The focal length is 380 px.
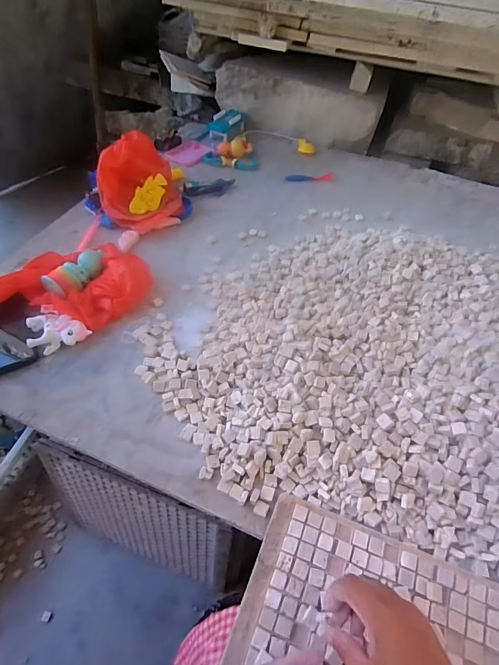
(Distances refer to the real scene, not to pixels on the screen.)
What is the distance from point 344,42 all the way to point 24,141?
1166 mm

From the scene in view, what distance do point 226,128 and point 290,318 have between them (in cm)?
69.8

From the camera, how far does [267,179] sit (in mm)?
955

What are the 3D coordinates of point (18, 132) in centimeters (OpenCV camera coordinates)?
(-82.0, -71.0, 135.9)

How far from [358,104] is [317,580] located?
3.557ft

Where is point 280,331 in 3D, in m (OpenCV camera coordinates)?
(0.047, -0.002, 0.588)

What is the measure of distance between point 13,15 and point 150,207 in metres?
0.656

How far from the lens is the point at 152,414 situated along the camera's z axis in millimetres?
535

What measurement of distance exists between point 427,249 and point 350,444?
1.370 ft

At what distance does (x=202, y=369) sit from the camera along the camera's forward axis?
56.9cm

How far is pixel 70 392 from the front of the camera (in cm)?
55.2

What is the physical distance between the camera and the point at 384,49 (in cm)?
92.7

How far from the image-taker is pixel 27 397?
55.0 cm

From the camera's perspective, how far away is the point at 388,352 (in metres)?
0.568

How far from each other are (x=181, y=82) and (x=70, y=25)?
1.198ft

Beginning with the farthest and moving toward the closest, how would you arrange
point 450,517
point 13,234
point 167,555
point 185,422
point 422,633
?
point 13,234
point 167,555
point 185,422
point 450,517
point 422,633

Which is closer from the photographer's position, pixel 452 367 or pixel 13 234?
pixel 452 367

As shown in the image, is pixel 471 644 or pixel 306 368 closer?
pixel 471 644

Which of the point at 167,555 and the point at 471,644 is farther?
the point at 167,555

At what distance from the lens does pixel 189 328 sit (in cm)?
63.3

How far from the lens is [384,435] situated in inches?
18.51

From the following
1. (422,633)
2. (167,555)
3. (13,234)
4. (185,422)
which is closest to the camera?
(422,633)

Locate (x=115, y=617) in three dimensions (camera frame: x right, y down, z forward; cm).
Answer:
(-27.6, 58.7, 78.6)
